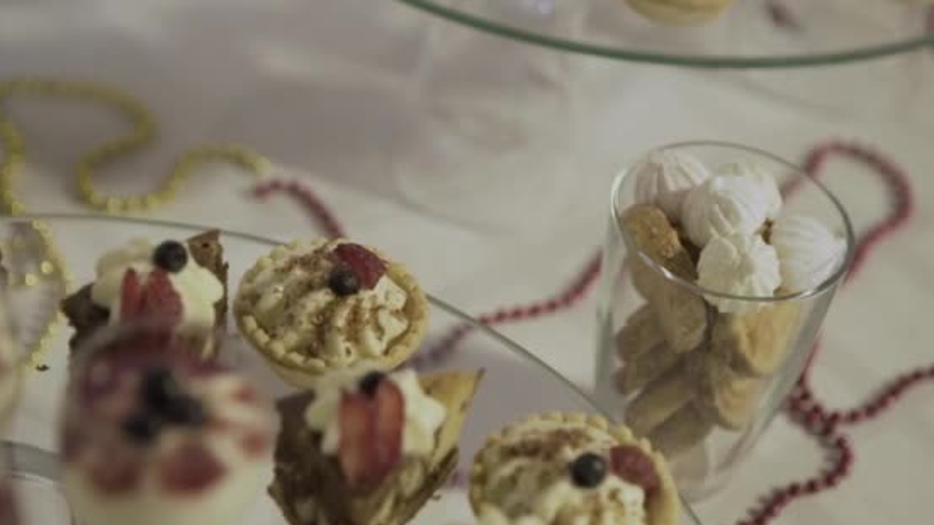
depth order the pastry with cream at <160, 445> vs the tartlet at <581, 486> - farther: tartlet
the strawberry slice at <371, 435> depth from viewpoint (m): 0.58
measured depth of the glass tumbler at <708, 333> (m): 0.67
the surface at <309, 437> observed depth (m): 0.60
